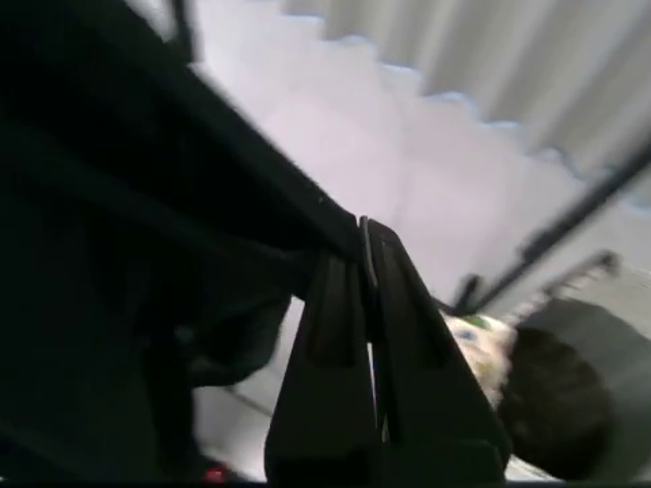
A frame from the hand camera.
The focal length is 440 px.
Seen from the camera, of the point at (578, 282) and the point at (450, 143) the further one is the point at (450, 143).
A string stretched from the point at (507, 251) to the point at (450, 143) would measure 0.39 meters.
The range from the camera to the point at (208, 65) is 1.43 meters.
The point at (384, 193) lies at roughly 1.28 meters from the camera.
Along the camera's viewing axis, the point at (384, 156) is 1.34 meters out.
